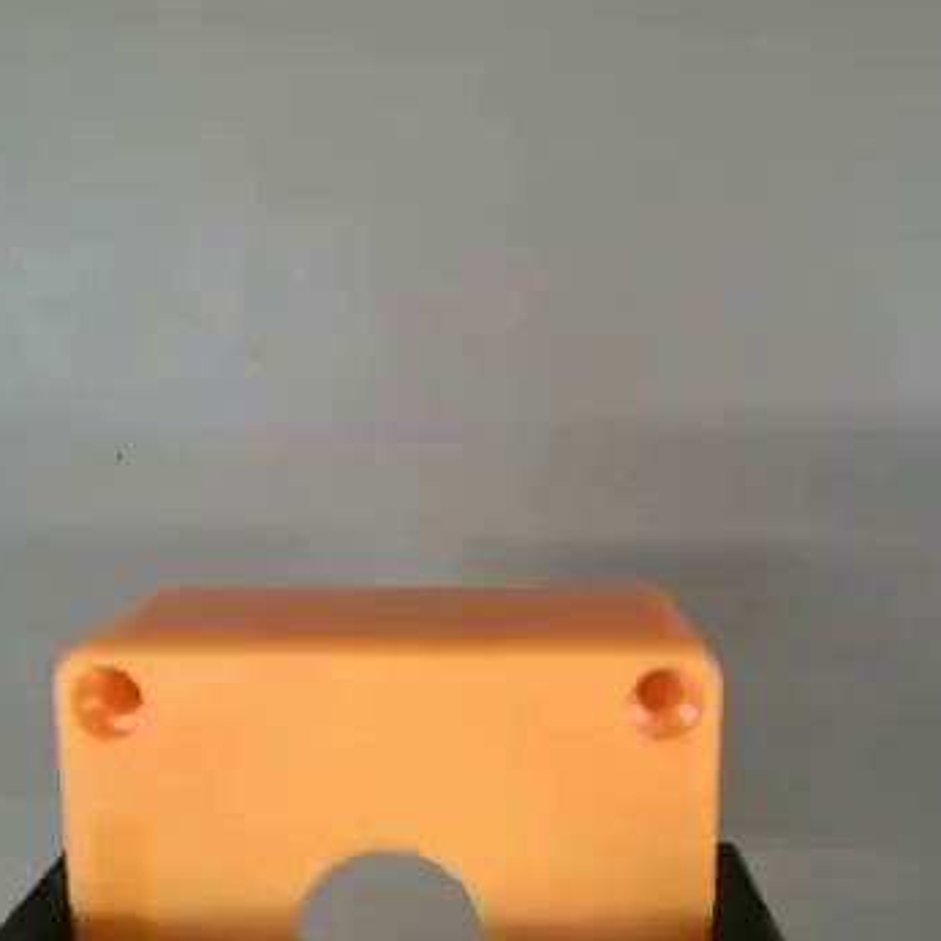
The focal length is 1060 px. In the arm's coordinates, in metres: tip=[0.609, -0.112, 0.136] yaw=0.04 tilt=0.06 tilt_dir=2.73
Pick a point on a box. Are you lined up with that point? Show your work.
Box: pixel (392, 792)
Spot straight below the gripper: (411, 865)
Offset right in the image ≈ 0.003 m
Offset up in the image ≈ 0.024 m
Image right, in the arm's axes = (cos(yaw), sin(yaw)) = (cos(0.04), sin(0.04)) = (0.999, 0.040)
Image up, in the arm's axes = (-sin(yaw), cos(yaw)) = (-0.040, 0.999)
Move = offset right · image right + offset up · image up = 0.003 · (0.999, 0.040) + 0.024 · (-0.040, 0.999) = (0.002, 0.024) m
New position = tip + move = (0.609, -0.112) + (0.002, 0.024) = (0.611, -0.088) m
Length of the move = √(0.002² + 0.024²) = 0.024 m
Lined up (within 0.02 m)? 0.024 ≥ 0.02, so no
